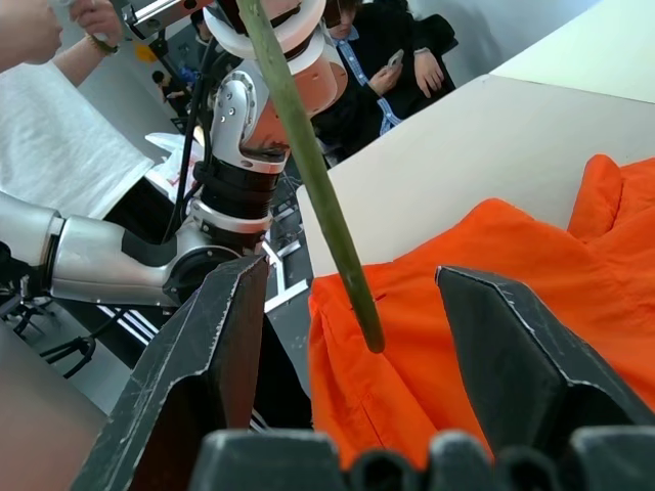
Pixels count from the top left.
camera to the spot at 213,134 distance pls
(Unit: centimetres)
It's 28.2 centimetres away.
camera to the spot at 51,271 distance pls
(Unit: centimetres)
It's 29.1 centimetres away.
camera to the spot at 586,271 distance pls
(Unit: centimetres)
It's 25.9 centimetres away.
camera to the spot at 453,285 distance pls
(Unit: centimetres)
It's 9.5 centimetres away.
